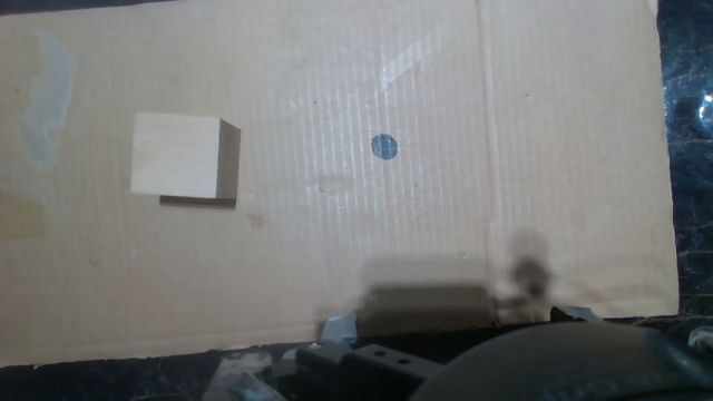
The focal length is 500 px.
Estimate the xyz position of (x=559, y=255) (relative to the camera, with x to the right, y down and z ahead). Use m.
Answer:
(0.161, 0.042, 0.415)

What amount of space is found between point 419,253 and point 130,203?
0.793ft

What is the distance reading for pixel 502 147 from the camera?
41.4 cm

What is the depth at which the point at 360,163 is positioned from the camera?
1.365 feet

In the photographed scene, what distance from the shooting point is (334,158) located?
16.39 inches

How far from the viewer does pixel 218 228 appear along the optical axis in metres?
0.418

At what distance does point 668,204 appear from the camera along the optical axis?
1.356 feet

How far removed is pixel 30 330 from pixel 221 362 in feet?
0.529

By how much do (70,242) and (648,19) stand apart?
507mm

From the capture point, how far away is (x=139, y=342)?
1.380 ft

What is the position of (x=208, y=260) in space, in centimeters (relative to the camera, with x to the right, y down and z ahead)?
(-12.9, 4.7, 41.9)

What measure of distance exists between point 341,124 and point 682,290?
0.313 m

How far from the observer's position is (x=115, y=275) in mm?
419

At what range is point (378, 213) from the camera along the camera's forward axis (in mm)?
417

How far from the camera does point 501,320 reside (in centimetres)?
41.6

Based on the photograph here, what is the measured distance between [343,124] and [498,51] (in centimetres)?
13.9

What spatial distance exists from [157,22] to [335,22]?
0.480 ft

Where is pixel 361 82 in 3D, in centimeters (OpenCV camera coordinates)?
(-0.2, -9.9, 41.5)
